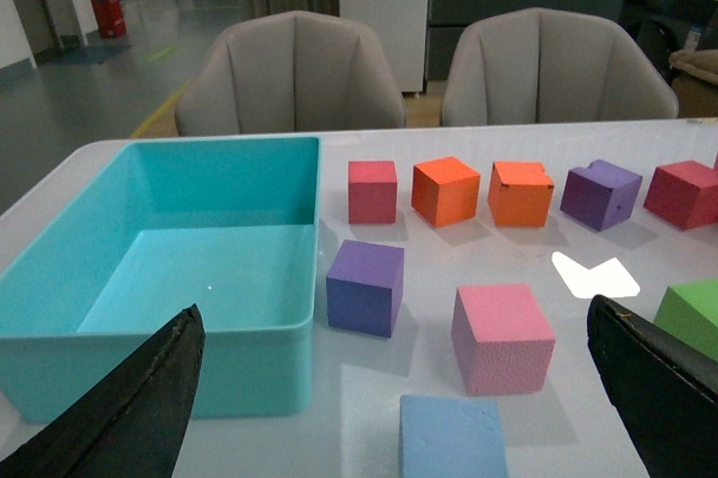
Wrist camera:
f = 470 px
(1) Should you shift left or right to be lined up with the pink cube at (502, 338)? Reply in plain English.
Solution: The pink cube at (502, 338)? right.
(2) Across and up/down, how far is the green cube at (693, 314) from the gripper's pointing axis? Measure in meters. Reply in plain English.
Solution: Shift 0.265 m right and 0.187 m down.
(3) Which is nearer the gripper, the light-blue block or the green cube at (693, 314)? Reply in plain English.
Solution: It would be the light-blue block.
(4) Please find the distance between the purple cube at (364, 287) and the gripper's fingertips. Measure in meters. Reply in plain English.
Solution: Distance is 0.299 m.
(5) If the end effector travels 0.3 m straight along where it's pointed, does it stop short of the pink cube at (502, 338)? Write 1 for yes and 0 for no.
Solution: 0
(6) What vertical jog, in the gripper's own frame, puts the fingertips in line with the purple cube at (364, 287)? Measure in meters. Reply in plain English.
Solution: Go 0.191 m down.
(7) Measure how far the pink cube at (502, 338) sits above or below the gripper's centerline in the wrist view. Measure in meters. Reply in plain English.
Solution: Around 0.186 m down, I think.
